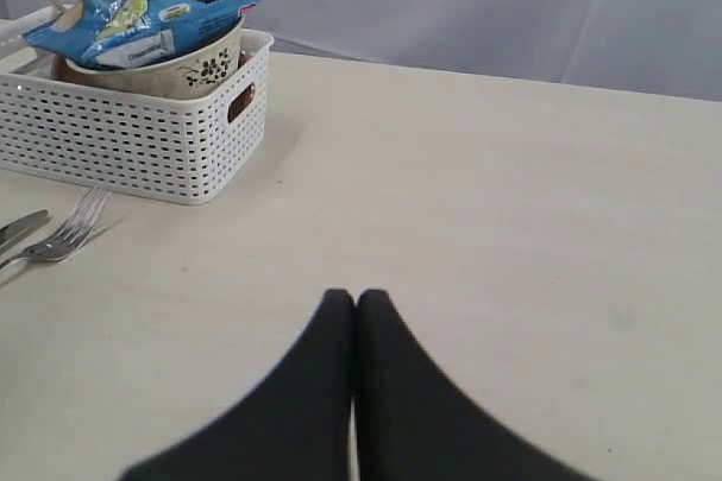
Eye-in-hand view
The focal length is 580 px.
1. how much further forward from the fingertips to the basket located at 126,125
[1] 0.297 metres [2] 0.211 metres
[1] 0.297 metres
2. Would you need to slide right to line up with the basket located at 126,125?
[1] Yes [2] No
[2] No
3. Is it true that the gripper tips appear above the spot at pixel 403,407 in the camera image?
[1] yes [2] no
[1] yes
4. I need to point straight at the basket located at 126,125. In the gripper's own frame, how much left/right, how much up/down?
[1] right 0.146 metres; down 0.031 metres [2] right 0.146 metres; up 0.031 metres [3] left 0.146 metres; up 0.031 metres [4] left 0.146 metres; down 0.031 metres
[4] left 0.146 metres; down 0.031 metres
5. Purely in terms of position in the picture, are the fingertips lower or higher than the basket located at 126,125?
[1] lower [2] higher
[1] lower
